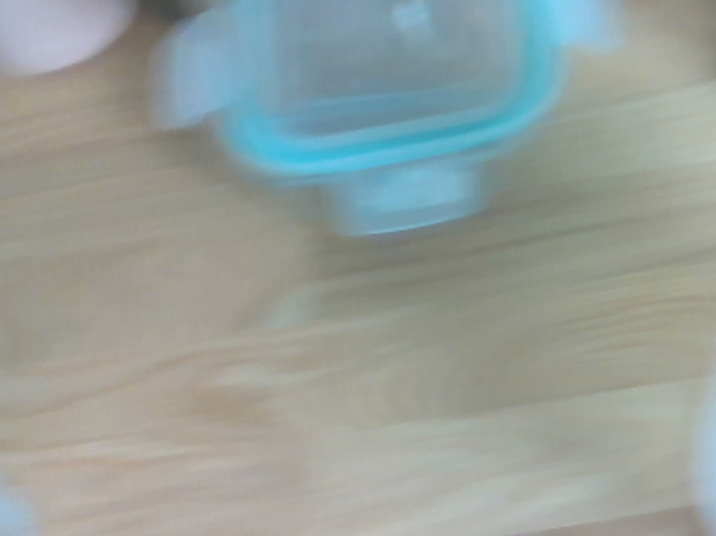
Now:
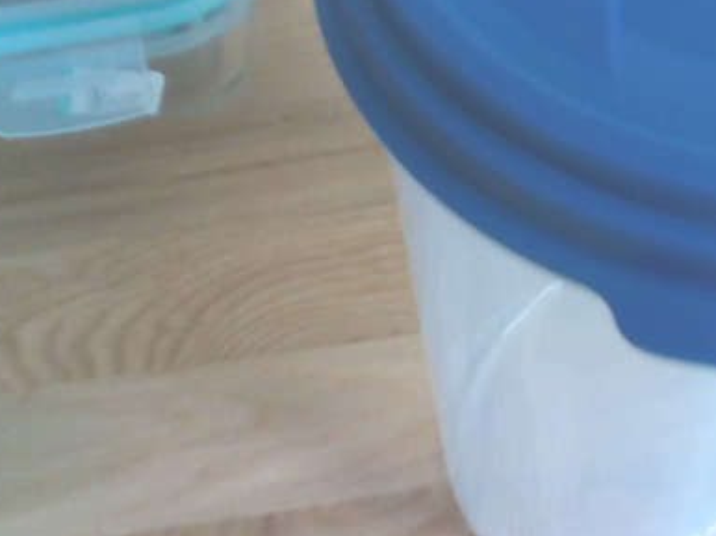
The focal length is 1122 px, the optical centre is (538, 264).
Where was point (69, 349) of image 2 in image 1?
[395, 394]
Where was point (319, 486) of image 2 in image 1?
[599, 508]
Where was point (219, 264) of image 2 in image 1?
[503, 325]
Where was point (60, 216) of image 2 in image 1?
[376, 285]
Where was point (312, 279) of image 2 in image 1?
[578, 338]
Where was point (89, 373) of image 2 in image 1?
[412, 416]
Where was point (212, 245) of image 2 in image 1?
[496, 310]
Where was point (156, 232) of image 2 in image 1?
[452, 299]
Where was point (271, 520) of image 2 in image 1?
[564, 533]
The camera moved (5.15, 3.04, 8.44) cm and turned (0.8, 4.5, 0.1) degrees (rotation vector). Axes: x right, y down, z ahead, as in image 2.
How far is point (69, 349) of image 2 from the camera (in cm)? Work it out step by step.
Same point in image 1: (395, 394)
Lens distortion: small
Corrected for the turn = (395, 394) rotated by (-0.8, -4.5, -0.1) degrees = (304, 412)
Shift in x = 304 − 69 = 235 px
Pixels from centre = 304 − 538 = -234 px
Depth = (focal length × move right − pixels from centre × move ahead) / shift = (1122 × 5.15 − (-234) × 8.44) / 235 = (5778.3 − (-1974.96)) / 235 = 7753.26 / 235 = 33.0 cm
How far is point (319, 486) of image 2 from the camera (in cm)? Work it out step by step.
Same point in image 1: (599, 508)
Lens distortion: small
Corrected for the turn = (599, 508) rotated by (-0.8, -4.5, -0.1) degrees = (511, 524)
Shift in x = 511 − 319 = 192 px
Pixels from centre = 511 − 538 = -27 px
Depth = (focal length × move right − pixels from centre × move ahead) / shift = (1122 × 5.15 − (-27) × 8.44) / 192 = (5778.3 − (-227.88)) / 192 = 6006.18 / 192 = 31.3 cm
